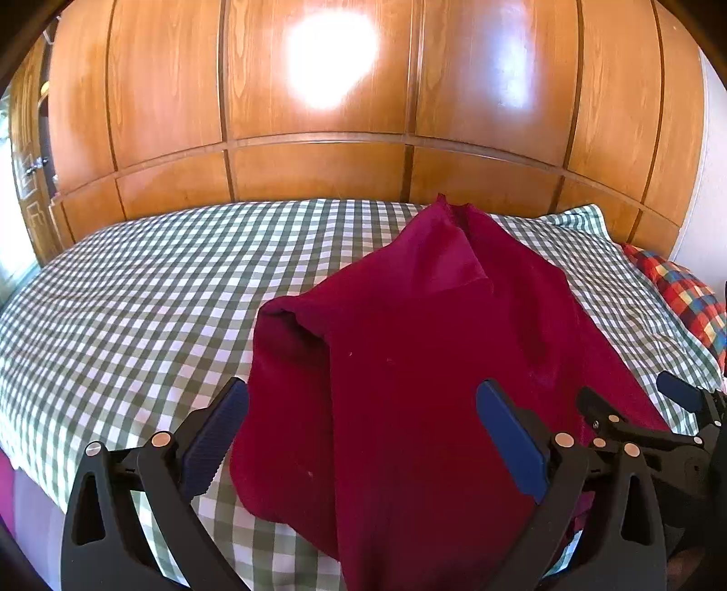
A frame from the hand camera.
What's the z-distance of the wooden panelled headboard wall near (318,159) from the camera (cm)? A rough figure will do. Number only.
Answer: 50
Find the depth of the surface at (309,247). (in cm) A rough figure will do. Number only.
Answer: 37
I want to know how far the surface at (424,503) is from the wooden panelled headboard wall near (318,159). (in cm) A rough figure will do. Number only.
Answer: 56
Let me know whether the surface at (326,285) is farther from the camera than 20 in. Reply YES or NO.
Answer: NO
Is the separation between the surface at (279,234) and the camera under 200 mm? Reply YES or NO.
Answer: NO
